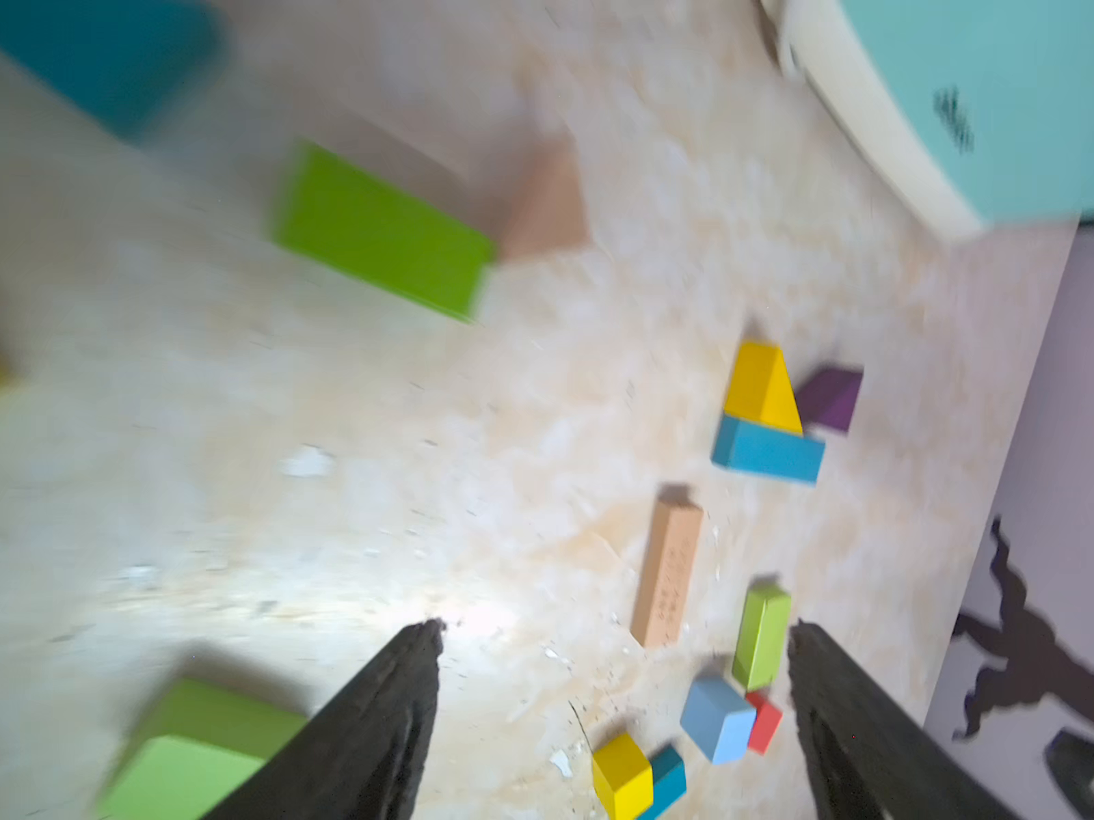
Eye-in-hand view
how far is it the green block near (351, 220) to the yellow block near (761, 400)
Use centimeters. Roughly 20.8 centimeters
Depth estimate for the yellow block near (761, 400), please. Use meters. Roughly 0.255 meters
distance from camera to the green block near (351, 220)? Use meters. Roughly 0.136 meters
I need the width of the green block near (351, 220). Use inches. Roughly 1.1 inches
